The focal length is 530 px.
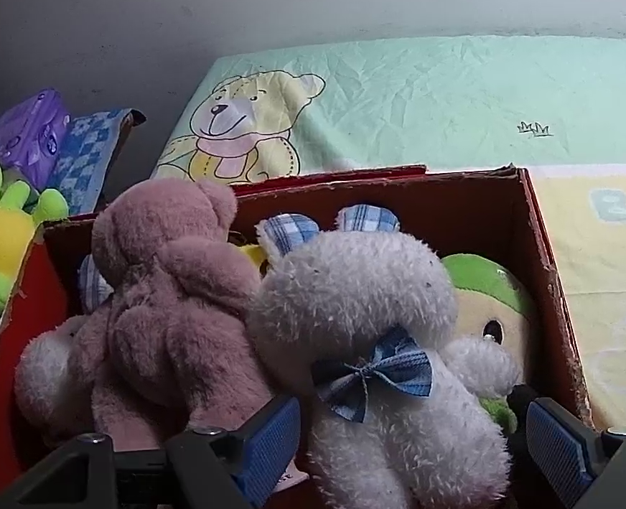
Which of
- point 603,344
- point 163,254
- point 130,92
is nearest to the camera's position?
point 163,254

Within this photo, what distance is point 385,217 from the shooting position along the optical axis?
26.1 cm

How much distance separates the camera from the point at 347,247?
18.3 centimetres

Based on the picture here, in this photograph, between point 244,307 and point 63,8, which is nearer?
point 244,307

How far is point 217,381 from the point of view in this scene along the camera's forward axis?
0.585 ft

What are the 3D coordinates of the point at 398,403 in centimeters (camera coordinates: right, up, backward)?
(2.7, -4.9, -17.0)

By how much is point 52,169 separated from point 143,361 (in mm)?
492

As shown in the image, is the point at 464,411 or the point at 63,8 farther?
the point at 63,8

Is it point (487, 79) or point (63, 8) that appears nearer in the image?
point (487, 79)

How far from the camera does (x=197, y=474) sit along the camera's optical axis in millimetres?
81

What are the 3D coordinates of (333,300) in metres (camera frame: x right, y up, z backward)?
(0.007, -0.015, -0.174)

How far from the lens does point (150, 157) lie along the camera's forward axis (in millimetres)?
788

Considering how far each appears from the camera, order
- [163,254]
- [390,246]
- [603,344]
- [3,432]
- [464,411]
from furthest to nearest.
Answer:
1. [603,344]
2. [3,432]
3. [163,254]
4. [390,246]
5. [464,411]

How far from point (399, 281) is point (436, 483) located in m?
0.07

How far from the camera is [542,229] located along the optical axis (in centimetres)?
22.7

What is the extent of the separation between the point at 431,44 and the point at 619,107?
23.1 cm

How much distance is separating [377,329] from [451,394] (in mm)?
33

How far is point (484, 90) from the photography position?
50.8cm

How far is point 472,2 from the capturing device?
0.56 metres

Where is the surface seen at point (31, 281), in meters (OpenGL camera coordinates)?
(-0.168, -0.014, -0.286)

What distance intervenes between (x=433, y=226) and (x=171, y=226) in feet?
0.44

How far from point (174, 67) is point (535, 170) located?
0.49 metres

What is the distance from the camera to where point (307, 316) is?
0.17 m
